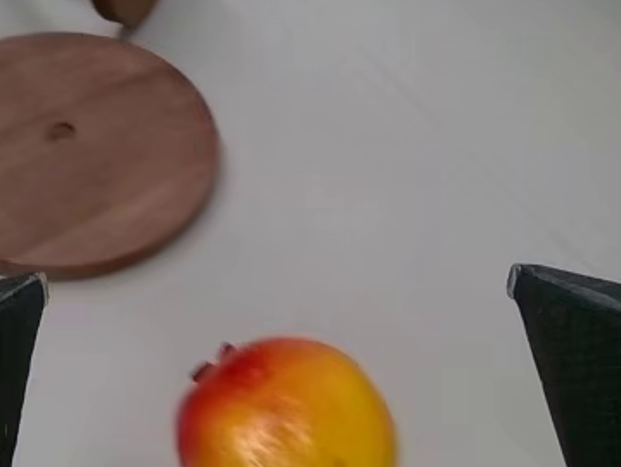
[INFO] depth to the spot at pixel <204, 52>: 35.5 cm
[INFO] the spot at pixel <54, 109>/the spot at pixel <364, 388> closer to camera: the spot at pixel <364, 388>
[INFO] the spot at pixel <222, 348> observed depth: 26.0 cm
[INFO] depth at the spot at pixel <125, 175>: 28.5 cm
